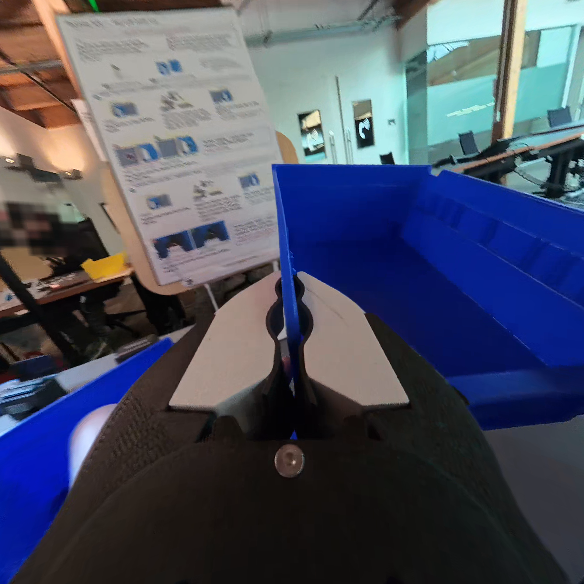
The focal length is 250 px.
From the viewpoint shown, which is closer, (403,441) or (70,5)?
(403,441)

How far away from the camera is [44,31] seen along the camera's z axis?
2.85m

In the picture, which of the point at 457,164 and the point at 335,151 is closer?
the point at 457,164

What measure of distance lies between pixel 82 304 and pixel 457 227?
1875 millimetres

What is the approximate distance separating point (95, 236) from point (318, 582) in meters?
2.97

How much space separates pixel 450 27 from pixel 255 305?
6.39 meters

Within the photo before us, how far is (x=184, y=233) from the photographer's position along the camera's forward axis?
42.6 cm

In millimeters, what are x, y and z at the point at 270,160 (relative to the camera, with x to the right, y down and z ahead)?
(-40, -247, 459)

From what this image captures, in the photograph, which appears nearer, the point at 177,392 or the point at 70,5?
the point at 177,392

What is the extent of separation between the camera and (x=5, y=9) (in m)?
2.47

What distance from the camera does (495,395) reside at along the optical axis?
109mm

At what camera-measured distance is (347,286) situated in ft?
0.87

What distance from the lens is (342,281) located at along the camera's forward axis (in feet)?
0.90

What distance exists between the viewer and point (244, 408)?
6.6cm

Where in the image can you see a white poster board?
[173, 142]

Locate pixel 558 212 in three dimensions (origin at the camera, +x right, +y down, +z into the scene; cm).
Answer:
(19.2, -5.7, 17.7)

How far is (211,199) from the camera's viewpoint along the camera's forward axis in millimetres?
433

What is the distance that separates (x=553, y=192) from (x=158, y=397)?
4.62m
